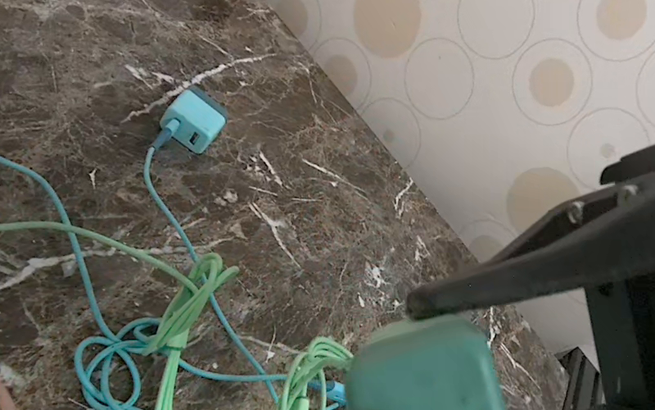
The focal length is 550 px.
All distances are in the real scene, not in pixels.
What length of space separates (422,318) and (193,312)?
25.3 cm

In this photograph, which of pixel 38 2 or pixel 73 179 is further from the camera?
pixel 38 2

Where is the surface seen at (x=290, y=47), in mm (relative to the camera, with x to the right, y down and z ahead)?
(-41, -190, 753)

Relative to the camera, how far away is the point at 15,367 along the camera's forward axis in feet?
1.058

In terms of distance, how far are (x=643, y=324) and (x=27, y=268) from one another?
13.33 inches

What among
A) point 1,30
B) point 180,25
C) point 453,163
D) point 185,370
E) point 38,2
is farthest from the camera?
point 453,163

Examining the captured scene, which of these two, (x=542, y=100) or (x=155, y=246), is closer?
(x=155, y=246)

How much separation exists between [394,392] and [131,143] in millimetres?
420

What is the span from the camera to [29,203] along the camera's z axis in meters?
0.389

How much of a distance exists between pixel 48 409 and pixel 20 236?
0.344 feet

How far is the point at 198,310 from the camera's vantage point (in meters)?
0.347

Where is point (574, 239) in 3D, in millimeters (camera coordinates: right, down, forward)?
(55, 7, 115)

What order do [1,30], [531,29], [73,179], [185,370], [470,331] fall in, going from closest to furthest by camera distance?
[470,331], [185,370], [73,179], [1,30], [531,29]

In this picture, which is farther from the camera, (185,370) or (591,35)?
(591,35)

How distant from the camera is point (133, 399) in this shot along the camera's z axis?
33.9 cm

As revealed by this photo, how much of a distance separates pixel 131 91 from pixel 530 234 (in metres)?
0.435

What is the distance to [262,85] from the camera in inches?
25.63

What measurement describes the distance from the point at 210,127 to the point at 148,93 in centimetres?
6.5

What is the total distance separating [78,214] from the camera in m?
0.405

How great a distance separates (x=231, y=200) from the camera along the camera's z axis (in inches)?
19.67

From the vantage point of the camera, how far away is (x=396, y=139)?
2.703 ft

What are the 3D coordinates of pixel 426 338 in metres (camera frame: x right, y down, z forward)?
(0.018, 0.022, 0.096)

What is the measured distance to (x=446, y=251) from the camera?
67.5cm
